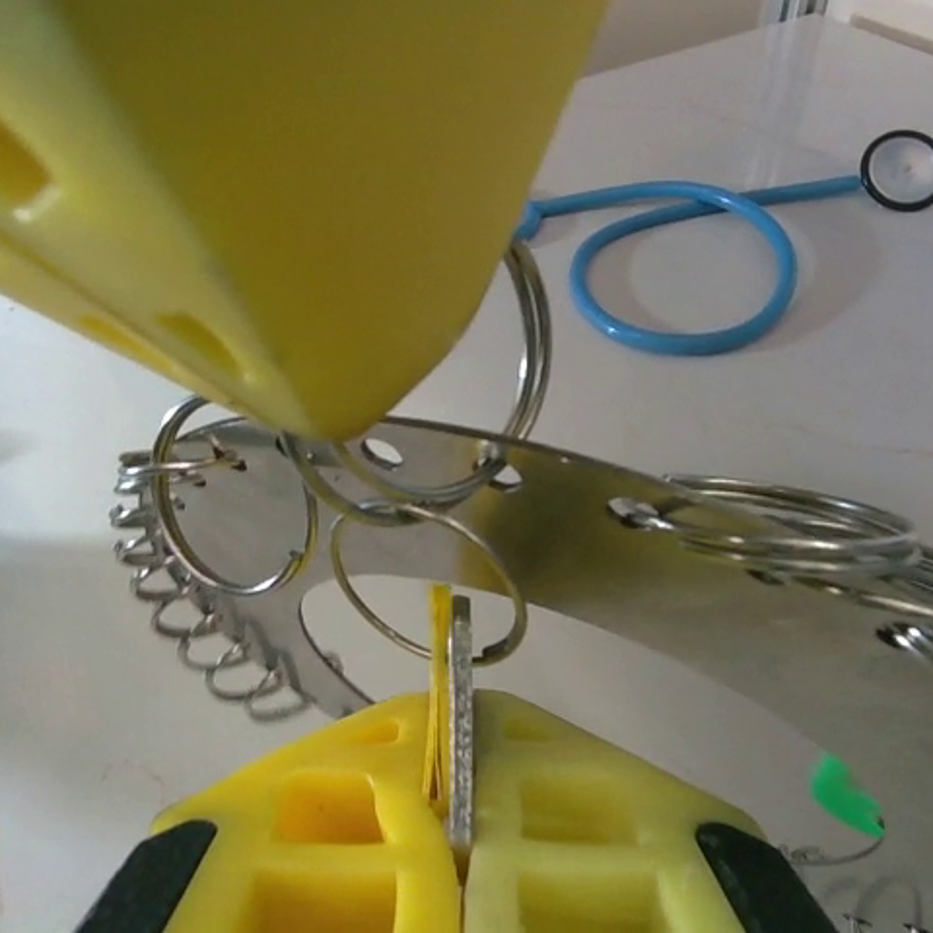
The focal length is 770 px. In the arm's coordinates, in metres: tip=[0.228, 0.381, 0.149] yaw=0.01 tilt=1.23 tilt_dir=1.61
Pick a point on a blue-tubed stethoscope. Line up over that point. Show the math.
Blue-tubed stethoscope: at (904, 166)
Spot straight below the gripper: (456, 739)
Gap right in the image ~ 0.235 m
Gap up in the image ~ 0.366 m
Image right, in the arm's axes = (cos(yaw), sin(yaw)) = (cos(0.01), sin(0.01)) = (1.000, 0.010)
Image up, in the arm's axes = (-sin(yaw), cos(yaw)) = (-0.010, 1.000)
Move = gap right * image right + gap up * image up = 0.235 * (1.000, 0.010) + 0.366 * (-0.010, 1.000) = (0.231, 0.368) m
Goal = tip + move = (0.228, 0.381) + (0.231, 0.368) = (0.459, 0.749) m
Length of the move = sqrt(0.231**2 + 0.368**2) = 0.434 m
Lined up already (within 0.02 m)? 0.434 >= 0.02, so no
